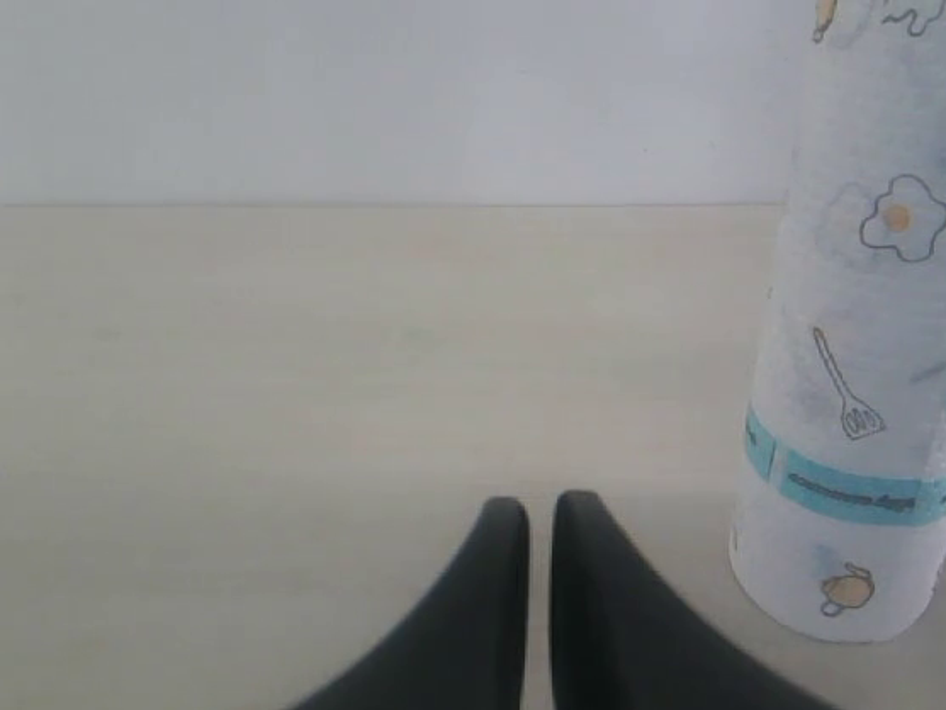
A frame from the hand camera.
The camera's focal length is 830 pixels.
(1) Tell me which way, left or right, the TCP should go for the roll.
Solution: My answer: right.
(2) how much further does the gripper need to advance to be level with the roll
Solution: The roll is 13.8 cm ahead.
